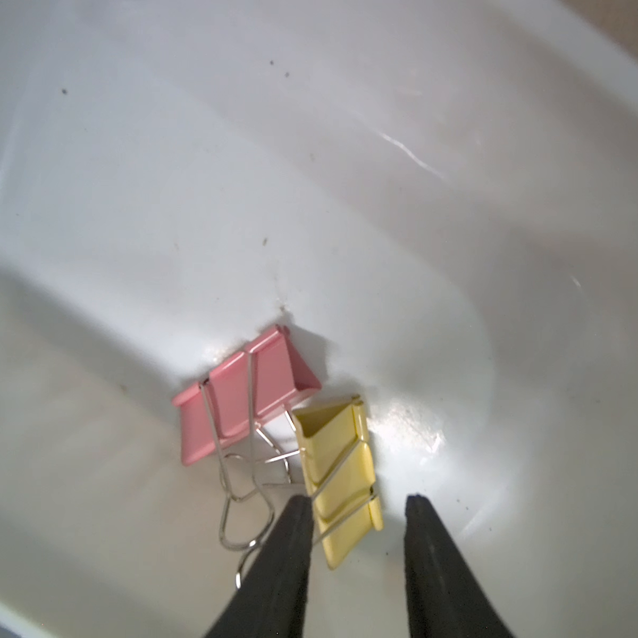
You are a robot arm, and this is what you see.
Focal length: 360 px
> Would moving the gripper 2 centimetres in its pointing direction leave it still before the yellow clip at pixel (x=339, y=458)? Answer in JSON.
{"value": true}
